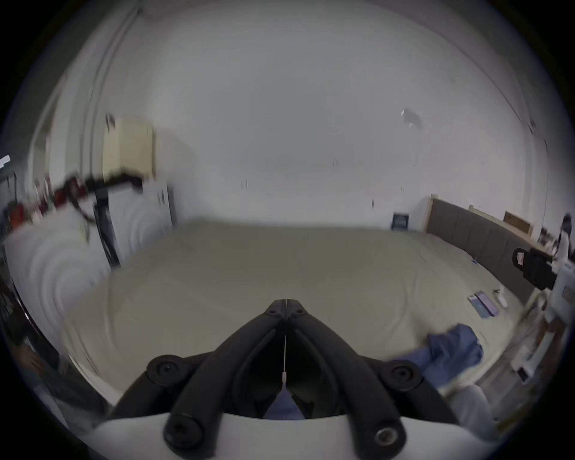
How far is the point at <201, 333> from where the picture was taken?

32.2 centimetres

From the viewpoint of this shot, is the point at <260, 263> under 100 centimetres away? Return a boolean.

True

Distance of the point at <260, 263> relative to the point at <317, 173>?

77.2 centimetres

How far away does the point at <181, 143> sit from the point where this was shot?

102.1 centimetres

